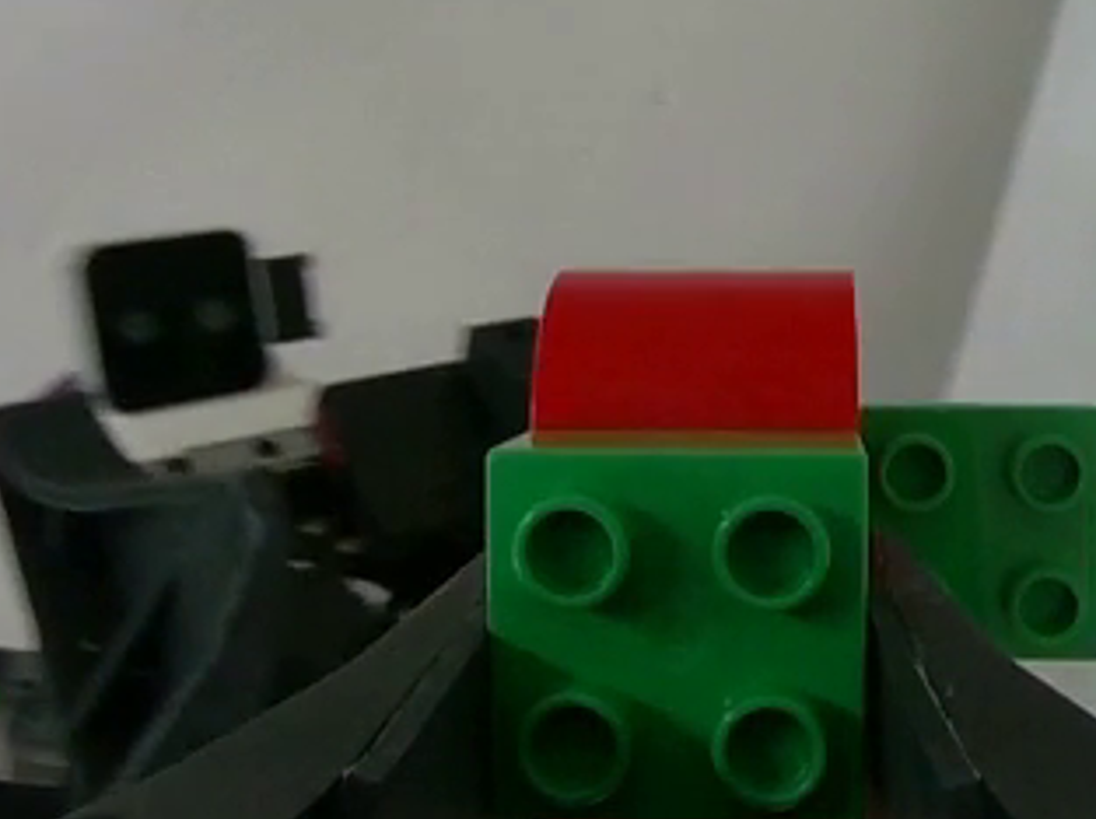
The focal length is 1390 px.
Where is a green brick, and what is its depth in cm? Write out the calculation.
Pixel: (677, 589)
Edge pixels: (493, 628), (864, 633)
Apparent size = √((864 − 493)² + (633 − 628)²) = 371 px
True size ≈ 3.1 cm
Distance from the camera = focal length × true size / apparent size = 1390 × 3.1 / 371 = 11.6 cm
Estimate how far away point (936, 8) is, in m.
0.718
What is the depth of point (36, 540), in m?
0.268
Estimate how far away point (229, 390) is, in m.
0.344
